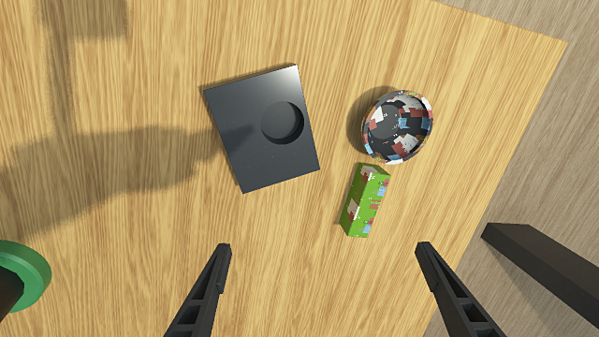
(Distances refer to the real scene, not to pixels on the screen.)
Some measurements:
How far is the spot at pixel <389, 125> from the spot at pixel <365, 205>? 10.3 centimetres.
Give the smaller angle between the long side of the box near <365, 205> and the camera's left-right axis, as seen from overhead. 76 degrees.
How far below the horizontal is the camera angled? 63 degrees.
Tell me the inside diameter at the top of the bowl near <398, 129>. 7.6 centimetres.
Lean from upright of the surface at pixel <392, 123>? 90 degrees.
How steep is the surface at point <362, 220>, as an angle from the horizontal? 0 degrees.
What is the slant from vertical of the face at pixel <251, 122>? 90 degrees.
